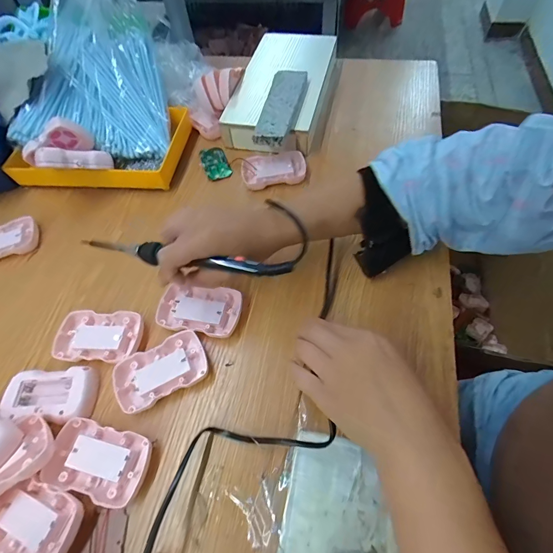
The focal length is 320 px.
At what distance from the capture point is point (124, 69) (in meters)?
0.470

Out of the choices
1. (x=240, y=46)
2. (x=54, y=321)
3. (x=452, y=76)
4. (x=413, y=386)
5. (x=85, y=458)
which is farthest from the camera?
(x=452, y=76)

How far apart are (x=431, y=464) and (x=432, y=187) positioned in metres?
0.222

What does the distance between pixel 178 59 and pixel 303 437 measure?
1.913 ft

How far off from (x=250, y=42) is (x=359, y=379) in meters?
1.473

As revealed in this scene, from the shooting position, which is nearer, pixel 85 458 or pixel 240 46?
pixel 85 458

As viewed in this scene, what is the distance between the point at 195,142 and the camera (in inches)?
20.07

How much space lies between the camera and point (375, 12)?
5.806ft

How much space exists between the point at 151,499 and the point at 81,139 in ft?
1.431

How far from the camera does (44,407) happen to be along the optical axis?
305 mm

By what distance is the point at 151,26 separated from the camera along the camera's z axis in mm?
514

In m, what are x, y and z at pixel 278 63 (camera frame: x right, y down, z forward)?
(0.003, -0.356, 0.536)

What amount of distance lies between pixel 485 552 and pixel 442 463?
0.040m

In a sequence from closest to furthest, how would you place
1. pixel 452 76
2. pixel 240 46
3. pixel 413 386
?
pixel 413 386 < pixel 240 46 < pixel 452 76

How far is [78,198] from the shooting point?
465mm

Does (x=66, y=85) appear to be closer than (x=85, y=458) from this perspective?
No

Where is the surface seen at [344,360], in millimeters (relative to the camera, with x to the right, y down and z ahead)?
(52, 64, 245)

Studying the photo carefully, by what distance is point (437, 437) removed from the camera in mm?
200

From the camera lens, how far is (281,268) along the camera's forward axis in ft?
0.915

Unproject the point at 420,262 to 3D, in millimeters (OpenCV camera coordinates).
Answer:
(161, -16, 359)

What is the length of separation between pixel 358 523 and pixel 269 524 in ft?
0.228

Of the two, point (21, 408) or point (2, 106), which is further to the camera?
point (2, 106)

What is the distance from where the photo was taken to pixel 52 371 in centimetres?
32.7
